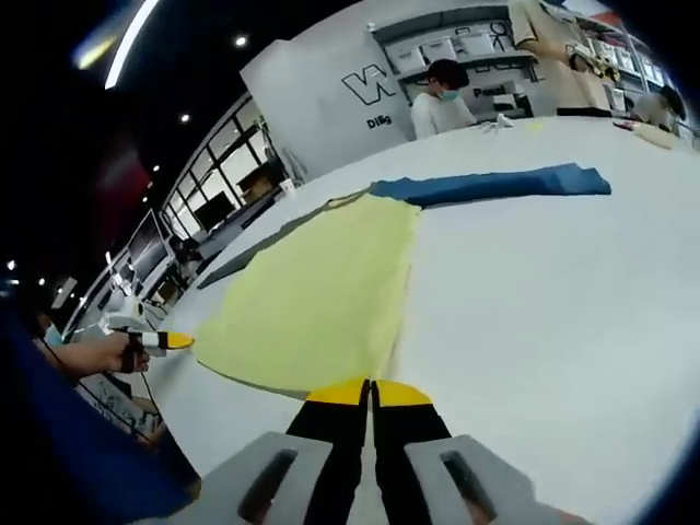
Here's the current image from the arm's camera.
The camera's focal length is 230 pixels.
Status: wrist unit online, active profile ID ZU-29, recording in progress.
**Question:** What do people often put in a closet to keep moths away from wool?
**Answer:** Cedar blocks or lavender sachets

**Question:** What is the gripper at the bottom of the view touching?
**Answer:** The edge of the yellow fabric

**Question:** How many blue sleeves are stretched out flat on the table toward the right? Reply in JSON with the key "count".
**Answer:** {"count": 1}

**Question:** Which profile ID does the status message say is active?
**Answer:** The active profile ID is ZU-29.

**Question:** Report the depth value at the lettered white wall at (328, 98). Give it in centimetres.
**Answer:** 215.7

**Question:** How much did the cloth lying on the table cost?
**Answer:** The photo can't tell me what the cloth cost.

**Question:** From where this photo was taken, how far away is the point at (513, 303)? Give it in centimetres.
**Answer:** 14.0

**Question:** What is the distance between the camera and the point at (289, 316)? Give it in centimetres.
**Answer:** 24.5

